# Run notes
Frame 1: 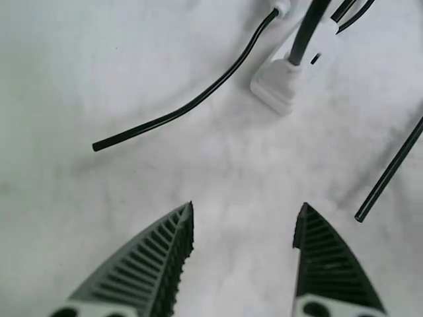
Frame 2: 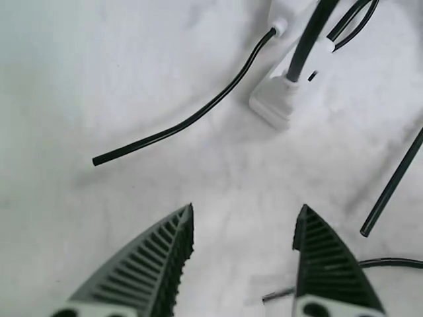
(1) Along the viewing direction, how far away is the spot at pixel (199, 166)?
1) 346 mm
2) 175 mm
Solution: 2
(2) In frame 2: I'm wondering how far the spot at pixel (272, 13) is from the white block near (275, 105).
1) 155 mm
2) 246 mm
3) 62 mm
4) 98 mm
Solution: 3
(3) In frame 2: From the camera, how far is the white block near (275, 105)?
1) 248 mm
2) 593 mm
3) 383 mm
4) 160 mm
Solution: 4
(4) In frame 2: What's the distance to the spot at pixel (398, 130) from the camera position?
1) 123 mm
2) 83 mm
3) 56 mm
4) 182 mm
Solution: 4
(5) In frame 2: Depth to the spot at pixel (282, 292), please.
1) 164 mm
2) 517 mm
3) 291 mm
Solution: 1
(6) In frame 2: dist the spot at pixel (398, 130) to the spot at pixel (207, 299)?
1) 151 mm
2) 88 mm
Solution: 1
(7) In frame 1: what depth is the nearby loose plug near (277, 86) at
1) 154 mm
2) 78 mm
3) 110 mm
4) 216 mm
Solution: 1
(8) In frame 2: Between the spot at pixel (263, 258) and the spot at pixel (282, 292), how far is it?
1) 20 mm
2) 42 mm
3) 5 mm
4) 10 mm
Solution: 1
